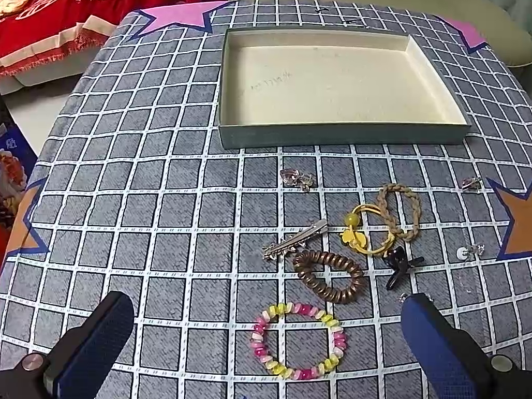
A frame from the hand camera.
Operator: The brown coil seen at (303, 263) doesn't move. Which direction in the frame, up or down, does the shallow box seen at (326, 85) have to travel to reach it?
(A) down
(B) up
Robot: (A)
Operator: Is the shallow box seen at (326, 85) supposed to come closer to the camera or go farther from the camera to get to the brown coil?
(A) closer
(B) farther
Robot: (A)
